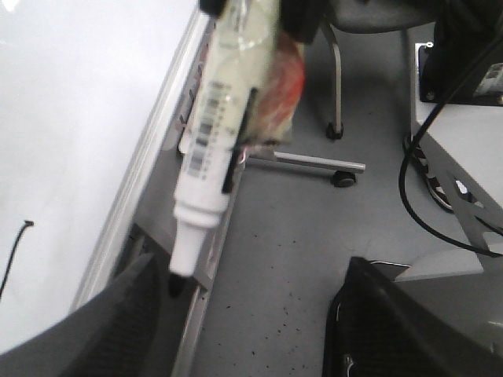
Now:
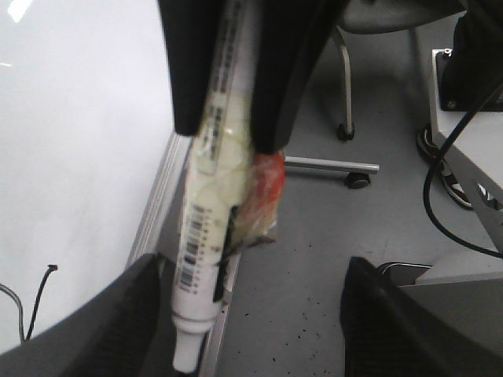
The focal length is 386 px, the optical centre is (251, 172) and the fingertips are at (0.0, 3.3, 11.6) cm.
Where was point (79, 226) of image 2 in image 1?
[57, 186]
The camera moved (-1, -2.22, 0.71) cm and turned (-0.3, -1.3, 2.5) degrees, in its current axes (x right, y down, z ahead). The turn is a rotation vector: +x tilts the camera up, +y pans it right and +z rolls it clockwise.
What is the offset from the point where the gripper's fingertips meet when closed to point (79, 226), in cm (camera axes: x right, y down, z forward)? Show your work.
Match in image 1: (57, 186)
Lens distortion: small
With the camera's turn undone = (57, 186) rotated by (0.3, 1.3, -2.5) degrees = (69, 192)
Parallax in y = 192 − 226 = -34 px
Pixels from centre = 192 − 172 = 20 px
Depth = (focal length × move down − pixels from centre × move ahead) ÷ parallax = (386 × (-2.22) − 20 × 0.71) ÷ (-34) = (-856.92 − 14.2) ÷ (-34) = -871.12 ÷ (-34) = 25.6 cm
Right of the camera = (x − centre x) × depth ÷ focal length = (79 − 251) × 25.6 ÷ 386 = -11.4 cm
Down from the camera = (y − centre y) × depth ÷ focal length = (226 − 172) × 25.6 ÷ 386 = 3.6 cm
From the fingertips = (right, down, depth) − fingertips = (-11.4, 3.6, 25.6) − (0.0, 3.3, 11.6) = (-11.4, 0.3, 14.0) cm
Between the fingers? no
